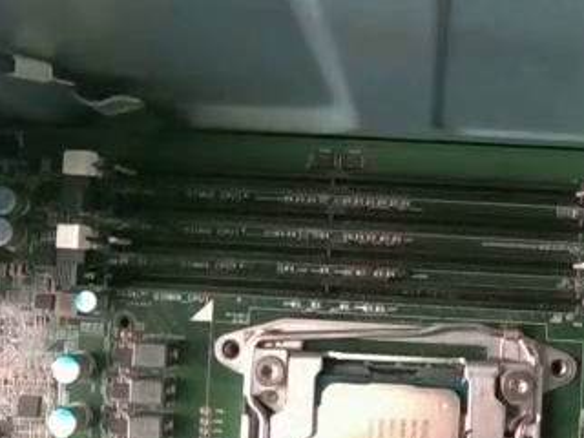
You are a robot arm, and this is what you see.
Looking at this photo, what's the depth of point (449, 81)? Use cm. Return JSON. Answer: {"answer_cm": 15.6}
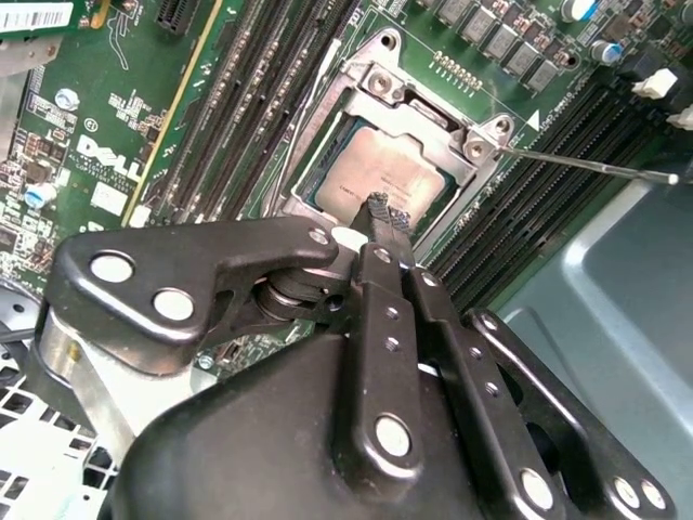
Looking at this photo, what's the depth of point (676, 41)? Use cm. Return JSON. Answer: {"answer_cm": 15.6}
